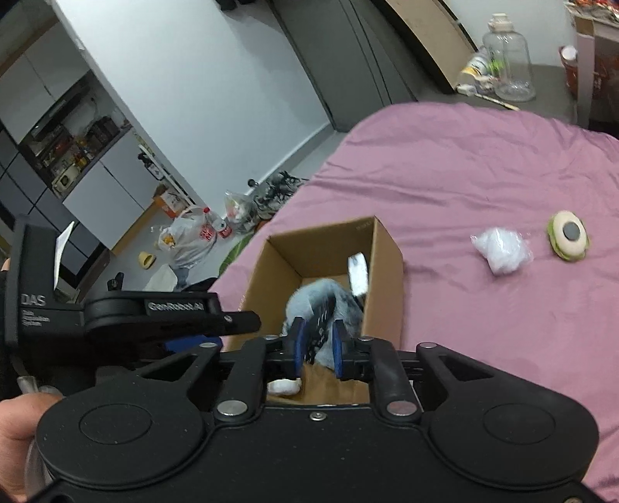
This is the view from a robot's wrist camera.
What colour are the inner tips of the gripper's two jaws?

blue

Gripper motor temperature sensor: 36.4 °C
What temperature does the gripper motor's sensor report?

36.4 °C

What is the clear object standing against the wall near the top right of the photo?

a clear plastic bottle

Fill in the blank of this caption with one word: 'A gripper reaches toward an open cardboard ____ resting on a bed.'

box

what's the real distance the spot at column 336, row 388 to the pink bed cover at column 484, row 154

Somewhere around 0.429 meters.

